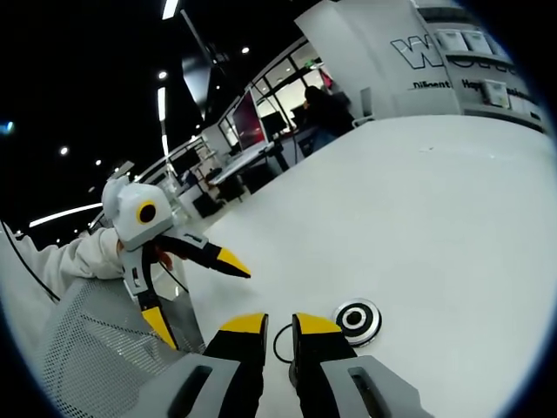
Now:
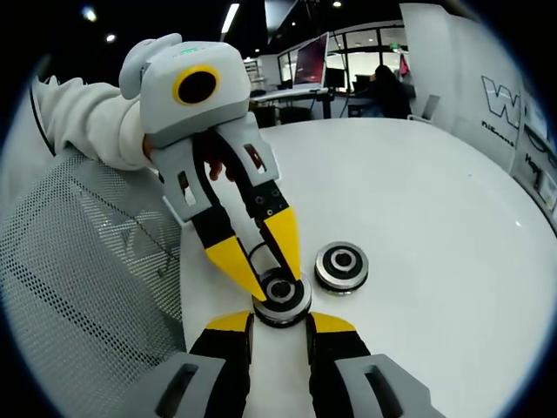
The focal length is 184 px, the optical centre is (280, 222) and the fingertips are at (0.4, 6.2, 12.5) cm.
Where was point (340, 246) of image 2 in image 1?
[346, 306]
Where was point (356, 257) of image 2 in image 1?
[364, 309]
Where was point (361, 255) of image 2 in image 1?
[367, 304]
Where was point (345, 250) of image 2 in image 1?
[352, 308]
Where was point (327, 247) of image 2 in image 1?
[335, 313]
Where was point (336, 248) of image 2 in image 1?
[343, 311]
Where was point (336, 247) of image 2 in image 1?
[343, 310]
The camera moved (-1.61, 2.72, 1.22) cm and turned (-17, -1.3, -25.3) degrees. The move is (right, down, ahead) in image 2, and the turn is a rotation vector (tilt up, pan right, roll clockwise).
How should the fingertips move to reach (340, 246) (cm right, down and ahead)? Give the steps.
In image 1: (346, 306)
Lens distortion: large, but it mostly cancels out here
Without the rotation = (346, 306) rotated by (17, 1.3, 25.3) degrees = (317, 267)
Disparity in x = 317 - 340 = -23 px
Pixels from centre = 317 - 280 = 37 px
Depth = (focal length · move right - pixels from centre · move ahead) / disparity = (184 · (-1.61) - 37 · 1.22) / (-23) = (-296.24 - 45.14) / (-23) = -341.38 / (-23) = 14.8 cm
Right of the camera ≈ 5.0 cm
Down from the camera ≈ 2.0 cm
From the fingertips = (right, down, depth) - fingertips = (5.0, 2.0, 14.8) - (0.4, 6.2, 12.5) = (4.6, -4.2, 2.3) cm
Would the fingertips close on that exact spot? no
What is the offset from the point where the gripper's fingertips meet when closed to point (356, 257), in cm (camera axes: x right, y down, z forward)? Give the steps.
In image 1: (364, 309)
Lens distortion: large, but it mostly cancels out here
Without the rotation = (364, 309) rotated by (17, 1.3, 25.3) degrees = (330, 275)
Disparity in x = 330 - 356 = -26 px
Pixels from centre = 330 - 280 = 50 px
Depth = (focal length · move right - pixels from centre · move ahead) / disparity = (184 · (-1.61) - 50 · 1.22) / (-26) = (-296.24 - 61) / (-26) = -357.24 / (-26) = 13.7 cm
Right of the camera ≈ 6.1 cm
Down from the camera ≈ 2.8 cm
From the fingertips = (right, down, depth) - fingertips = (6.1, 2.8, 13.7) - (0.4, 6.2, 12.5) = (5.7, -3.4, 1.2) cm
Would the fingertips close on that exact spot? no
